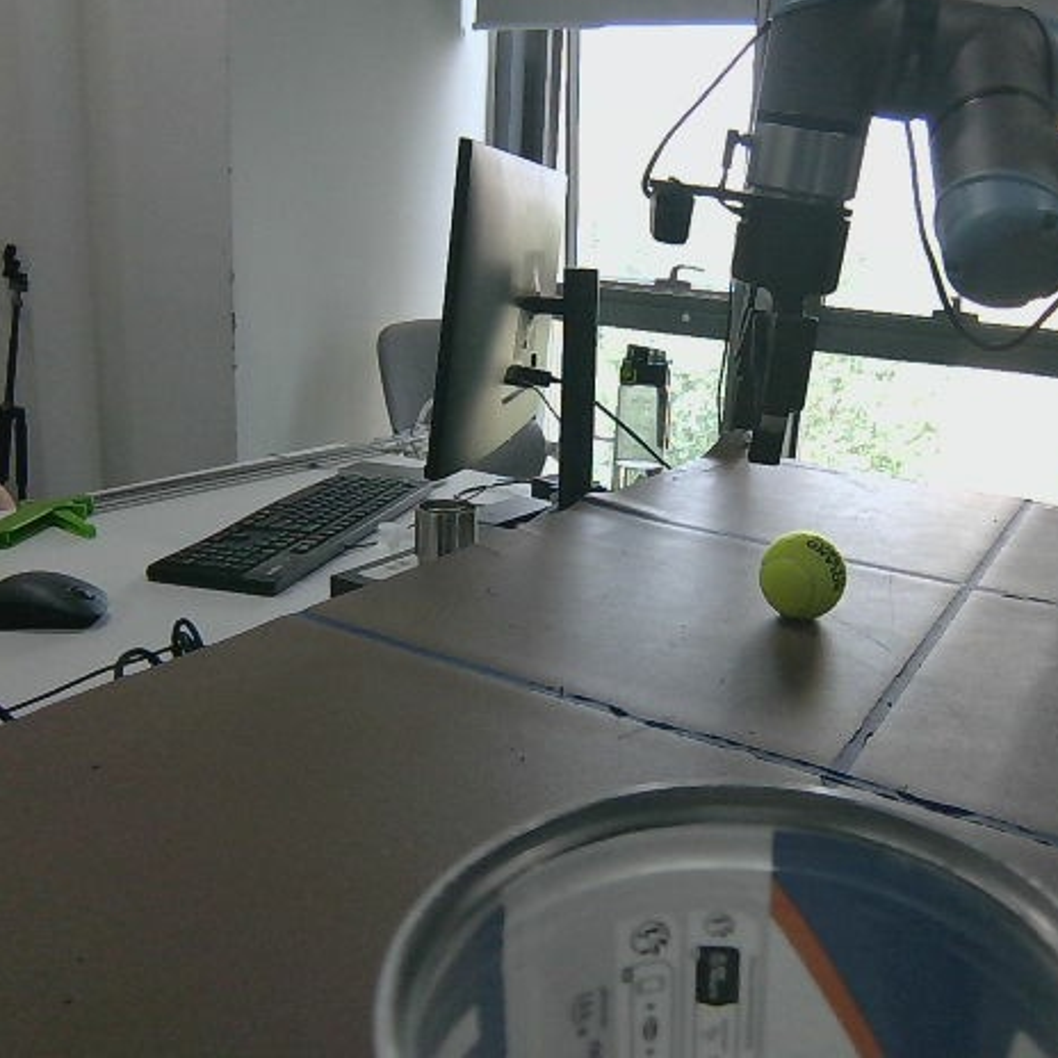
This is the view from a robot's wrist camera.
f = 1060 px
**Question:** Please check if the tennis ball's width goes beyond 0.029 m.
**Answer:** Yes.

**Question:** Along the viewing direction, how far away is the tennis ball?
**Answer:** 0.797 m.

